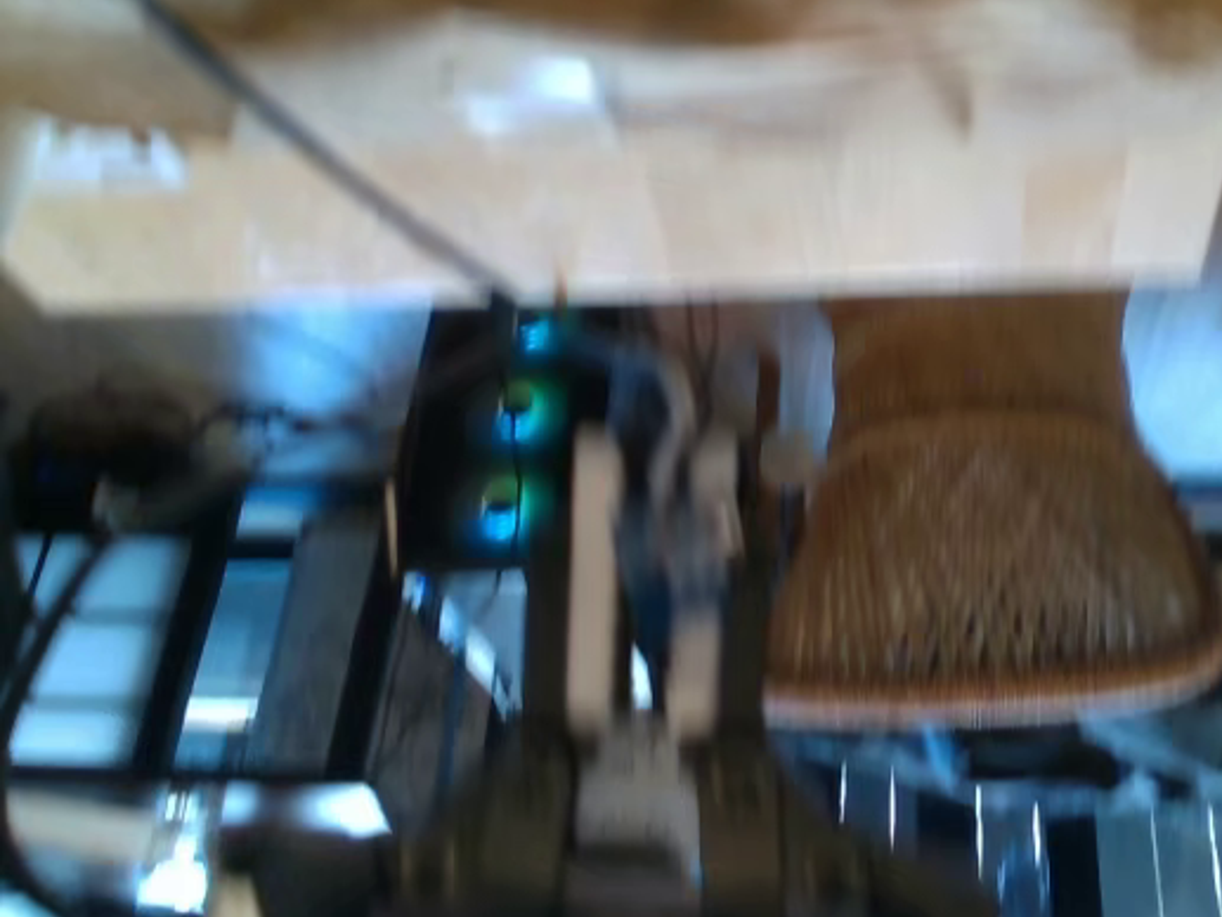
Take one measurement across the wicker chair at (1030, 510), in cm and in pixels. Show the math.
True size ≈ 41.0 cm
Edge pixels: (804, 515), (1179, 508)
Size in the image = sqrt((1179 - 804)^2 + (515 - 508)^2) = 375 px
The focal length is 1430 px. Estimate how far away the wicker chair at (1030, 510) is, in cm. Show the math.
Depth = focal length * true size / size in the image = 1430 * 41.0 / 375 = 156.3 cm
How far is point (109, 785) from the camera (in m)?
1.656
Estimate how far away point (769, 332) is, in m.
2.070
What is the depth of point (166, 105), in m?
0.549
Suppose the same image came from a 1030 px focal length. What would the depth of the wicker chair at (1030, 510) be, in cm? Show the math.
Depth = focal length * true size / size in the image = 1030 * 41.0 / 375 = 112.6 cm
